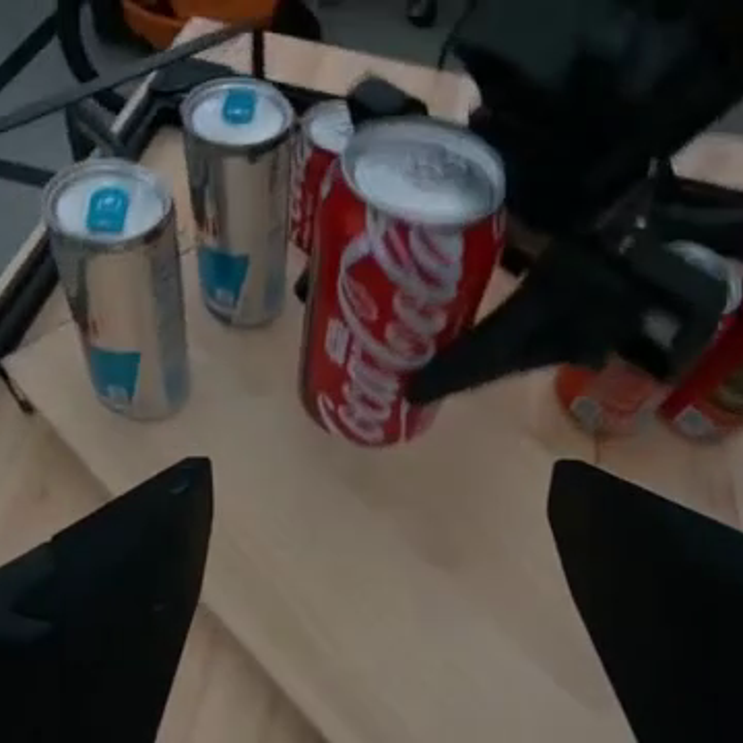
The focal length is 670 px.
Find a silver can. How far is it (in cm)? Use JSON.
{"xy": [108, 207], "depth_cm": 27.1}
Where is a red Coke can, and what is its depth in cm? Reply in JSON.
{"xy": [325, 126], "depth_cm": 40.8}
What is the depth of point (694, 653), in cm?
7.2
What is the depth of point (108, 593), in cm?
6.6
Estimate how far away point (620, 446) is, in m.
0.440
